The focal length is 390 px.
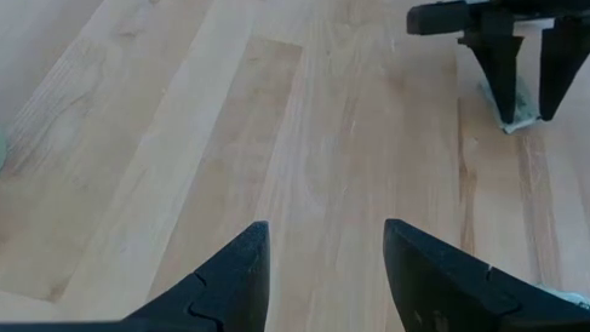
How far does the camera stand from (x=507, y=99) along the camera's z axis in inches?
12.27

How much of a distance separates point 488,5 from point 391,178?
14.4cm

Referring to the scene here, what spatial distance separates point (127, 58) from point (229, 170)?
0.468ft

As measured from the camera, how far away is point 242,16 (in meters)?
0.378

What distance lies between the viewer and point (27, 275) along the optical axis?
0.763ft

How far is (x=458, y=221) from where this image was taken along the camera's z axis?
0.939ft

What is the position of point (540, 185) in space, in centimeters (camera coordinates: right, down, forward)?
(19.4, 1.6, 31.1)

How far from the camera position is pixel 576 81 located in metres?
0.383

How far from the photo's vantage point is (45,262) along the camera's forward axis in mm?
238

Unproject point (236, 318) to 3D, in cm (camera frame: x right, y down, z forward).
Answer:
(-1.0, 2.6, 6.7)

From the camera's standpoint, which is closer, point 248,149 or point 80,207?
point 80,207

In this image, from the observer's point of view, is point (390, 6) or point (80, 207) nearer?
point (80, 207)

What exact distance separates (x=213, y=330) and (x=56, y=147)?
0.280m

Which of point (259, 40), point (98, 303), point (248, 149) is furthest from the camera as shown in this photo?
point (259, 40)

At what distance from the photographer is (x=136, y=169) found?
0.913ft

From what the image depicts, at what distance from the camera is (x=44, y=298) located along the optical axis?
8.93 inches

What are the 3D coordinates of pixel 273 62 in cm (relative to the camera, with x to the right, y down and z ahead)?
(-2.0, -9.2, 34.9)

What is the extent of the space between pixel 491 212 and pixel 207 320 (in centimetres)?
28.5

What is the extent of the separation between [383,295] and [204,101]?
19.9 centimetres

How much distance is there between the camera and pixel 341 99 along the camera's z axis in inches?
13.17

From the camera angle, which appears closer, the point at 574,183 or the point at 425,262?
the point at 425,262

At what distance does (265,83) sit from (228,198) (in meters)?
0.113

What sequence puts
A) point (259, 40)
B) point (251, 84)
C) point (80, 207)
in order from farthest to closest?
point (259, 40), point (251, 84), point (80, 207)
